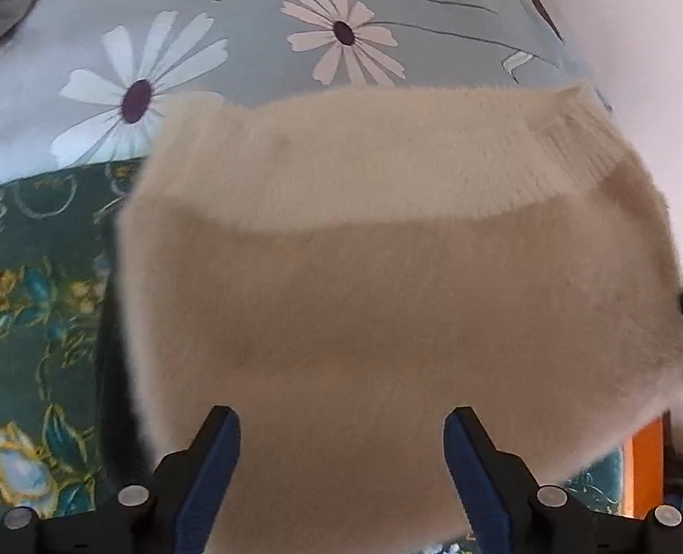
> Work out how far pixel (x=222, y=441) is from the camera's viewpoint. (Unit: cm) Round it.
~10 centimeters.
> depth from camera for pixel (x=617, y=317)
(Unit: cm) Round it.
~18 centimeters.
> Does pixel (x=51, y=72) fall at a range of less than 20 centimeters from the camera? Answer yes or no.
No.
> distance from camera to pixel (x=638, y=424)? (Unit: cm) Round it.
~17 centimeters.
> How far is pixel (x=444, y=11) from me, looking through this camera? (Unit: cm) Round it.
~49 centimeters.
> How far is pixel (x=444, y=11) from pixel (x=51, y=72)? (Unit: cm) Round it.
~49 centimeters.
